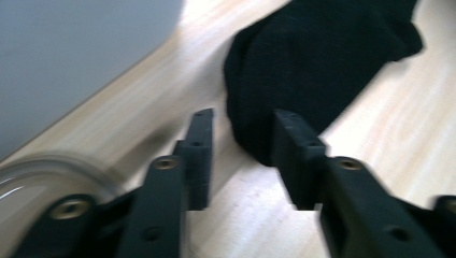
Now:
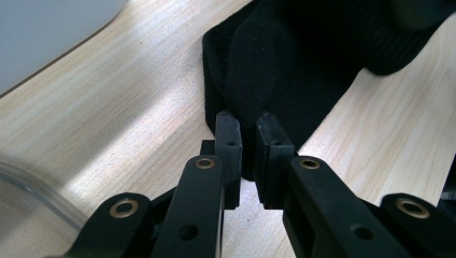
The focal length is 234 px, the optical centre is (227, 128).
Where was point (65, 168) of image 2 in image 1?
[127, 167]
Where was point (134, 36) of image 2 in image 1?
[183, 54]
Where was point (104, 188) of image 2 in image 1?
hidden
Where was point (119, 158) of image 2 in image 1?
hidden
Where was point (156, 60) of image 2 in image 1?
[201, 76]
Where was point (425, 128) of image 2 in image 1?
[447, 143]
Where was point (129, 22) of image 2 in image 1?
[179, 41]
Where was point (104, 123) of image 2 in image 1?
[158, 129]
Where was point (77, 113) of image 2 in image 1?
[137, 120]
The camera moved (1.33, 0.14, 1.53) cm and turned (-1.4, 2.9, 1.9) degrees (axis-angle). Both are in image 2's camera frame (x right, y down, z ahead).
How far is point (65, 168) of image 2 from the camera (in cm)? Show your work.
In image 1: (127, 167)
Lens distortion: small
Corrected for the turn = (127, 167) rotated by (1.4, -2.9, -1.9) degrees = (114, 166)
Parallax in x = 114 - 65 = 49 px
Pixels from centre = 114 - 227 = -113 px
Depth = (focal length · move right - pixels from centre · move ahead) / parallax = (234 · 1.33 - (-113) · 1.53) / 49 = (311.22 - (-172.89)) / 49 = 484.11 / 49 = 9.9 cm
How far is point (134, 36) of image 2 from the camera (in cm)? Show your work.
In image 1: (183, 54)
Lens distortion: small
Corrected for the turn = (183, 54) rotated by (1.4, -2.9, -1.9) degrees = (168, 49)
Parallax in x = 168 - 134 = 34 px
Pixels from centre = 168 - 227 = -59 px
Depth = (focal length · move right - pixels from centre · move ahead) / parallax = (234 · 1.33 - (-59) · 1.53) / 34 = (311.22 - (-90.27)) / 34 = 401.49 / 34 = 11.8 cm
